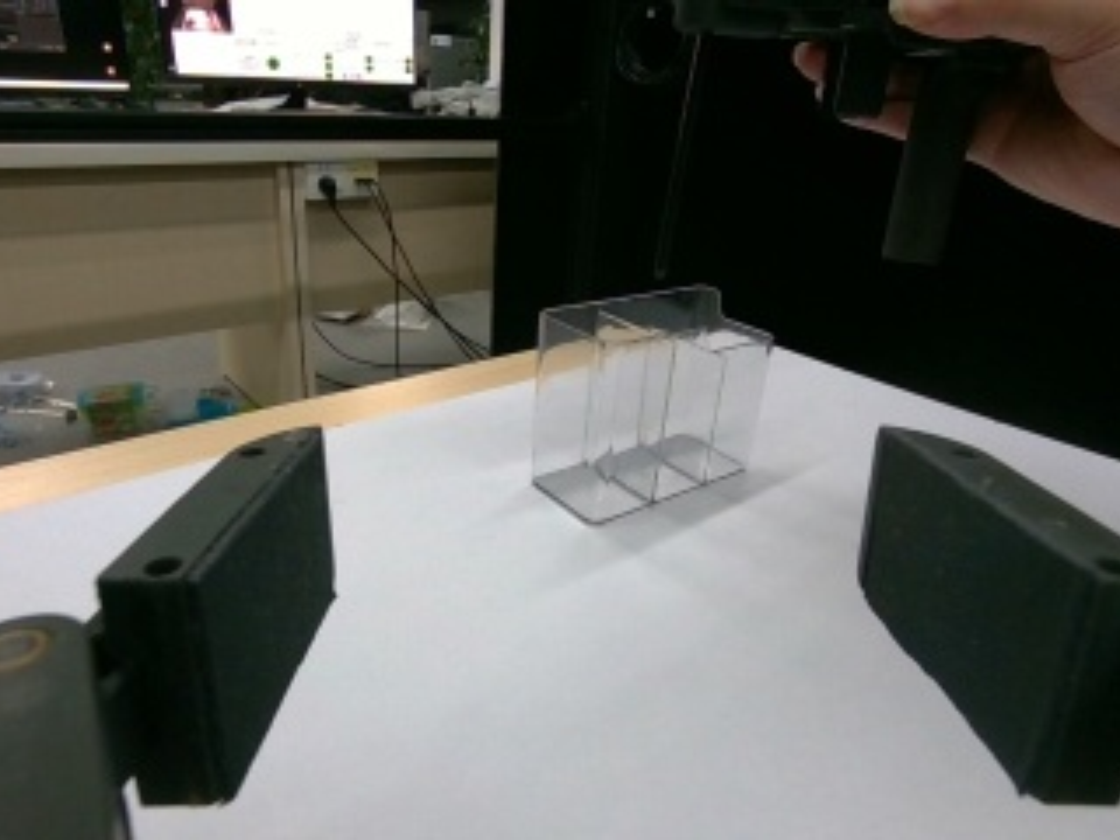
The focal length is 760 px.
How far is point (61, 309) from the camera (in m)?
1.42
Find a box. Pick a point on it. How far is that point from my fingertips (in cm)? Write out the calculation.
Where the fingertips would meet: at (603, 471), depth ≈ 11.4 cm
Box: at (649, 400), depth ≈ 38.7 cm
Forward = object depth - fingertip depth = 38.7 - 11.4 = 27.3 cm
Right of the fingertips ≈ 4.7 cm
Down from the fingertips ≈ -1.8 cm
Total distance = sqrt(forward^2 + right^2 + down^2) = sqrt(27.3^2 + 4.7^2 + (-1.8)^2) = 27.8 cm
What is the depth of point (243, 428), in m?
0.52
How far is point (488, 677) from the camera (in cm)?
29.6
